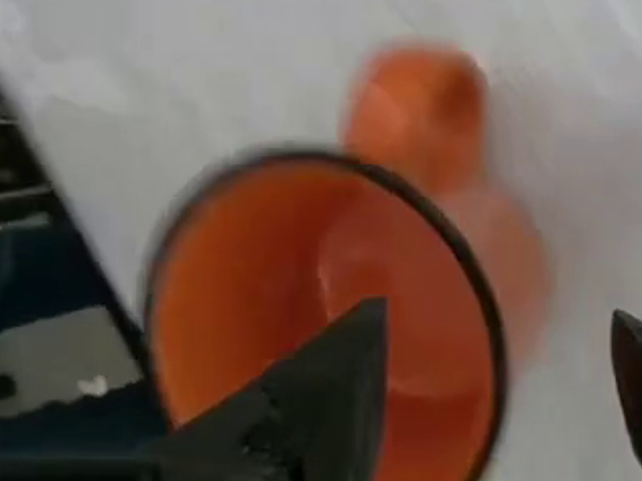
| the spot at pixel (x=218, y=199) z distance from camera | 191mm. |
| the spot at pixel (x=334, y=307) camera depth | 267mm. |
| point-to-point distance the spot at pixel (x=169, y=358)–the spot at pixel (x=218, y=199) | 52mm. |
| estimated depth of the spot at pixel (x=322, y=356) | 84mm. |
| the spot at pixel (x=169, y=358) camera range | 208mm. |
